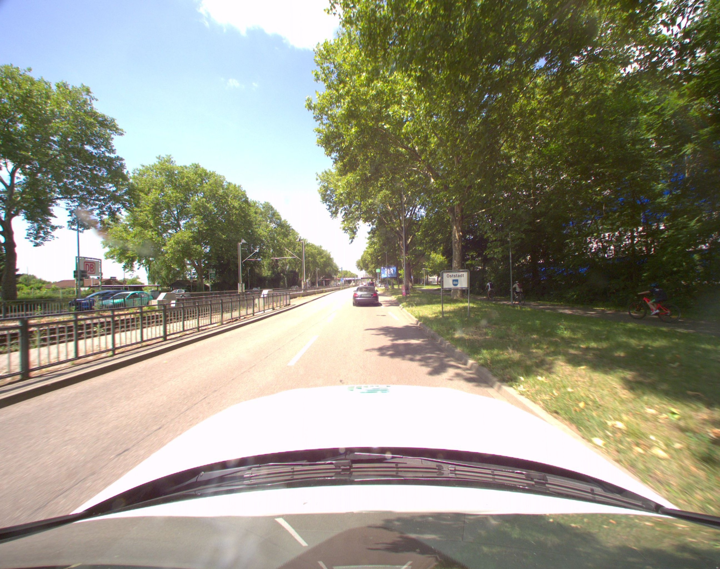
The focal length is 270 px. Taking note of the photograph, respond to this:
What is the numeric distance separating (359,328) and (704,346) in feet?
25.9

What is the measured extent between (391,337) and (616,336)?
5.17m

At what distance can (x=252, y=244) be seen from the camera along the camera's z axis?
181 feet

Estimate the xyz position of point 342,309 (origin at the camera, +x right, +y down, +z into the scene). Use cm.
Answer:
(-138, 166, 1680)

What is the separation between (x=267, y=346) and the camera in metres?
6.93

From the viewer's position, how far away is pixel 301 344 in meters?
7.03

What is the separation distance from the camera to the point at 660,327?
8.69m

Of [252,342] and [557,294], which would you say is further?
[557,294]

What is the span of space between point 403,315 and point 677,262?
523 inches

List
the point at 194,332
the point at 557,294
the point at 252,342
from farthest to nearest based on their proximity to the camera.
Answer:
the point at 557,294 > the point at 194,332 > the point at 252,342

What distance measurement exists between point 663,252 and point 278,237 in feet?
209

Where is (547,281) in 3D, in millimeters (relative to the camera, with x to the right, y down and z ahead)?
(15597, -85, 22981)

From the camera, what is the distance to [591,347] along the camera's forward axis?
4.95 m

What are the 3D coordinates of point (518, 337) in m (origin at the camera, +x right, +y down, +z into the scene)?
(3.45, 1.20, 6.05)

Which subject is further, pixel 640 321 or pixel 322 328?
pixel 640 321

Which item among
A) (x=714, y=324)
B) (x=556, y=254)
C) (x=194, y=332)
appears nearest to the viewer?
(x=194, y=332)

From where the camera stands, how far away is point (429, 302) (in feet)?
57.5

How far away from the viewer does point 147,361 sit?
5.52 m

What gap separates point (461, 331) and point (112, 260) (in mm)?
53639

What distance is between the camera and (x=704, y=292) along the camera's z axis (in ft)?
47.8

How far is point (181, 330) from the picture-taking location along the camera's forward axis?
8.88 m

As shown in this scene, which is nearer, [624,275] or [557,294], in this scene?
[624,275]

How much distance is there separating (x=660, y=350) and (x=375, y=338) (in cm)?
567
